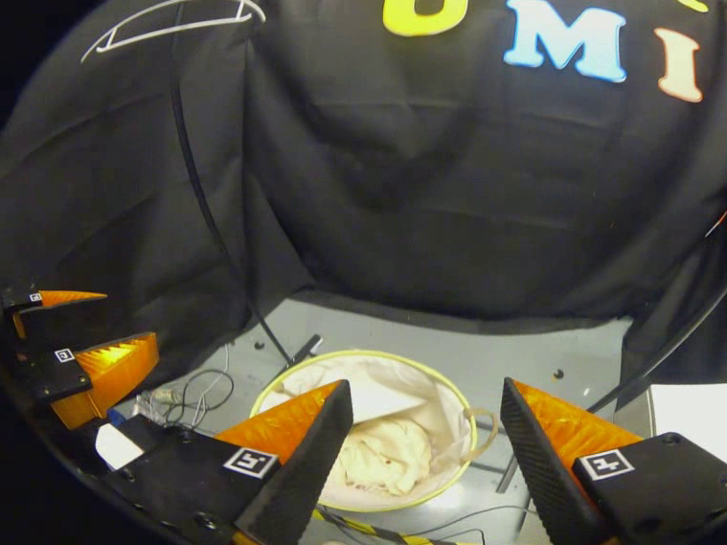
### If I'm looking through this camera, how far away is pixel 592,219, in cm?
77.4 centimetres or so.

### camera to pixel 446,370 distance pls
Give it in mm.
It's 1109 millimetres away.

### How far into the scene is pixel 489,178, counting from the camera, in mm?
Its depth is about 816 millimetres.

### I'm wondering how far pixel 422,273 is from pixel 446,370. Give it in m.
Roughly 0.441 metres.

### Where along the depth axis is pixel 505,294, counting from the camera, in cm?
About 108.5 centimetres.

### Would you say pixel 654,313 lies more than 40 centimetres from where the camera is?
Yes.

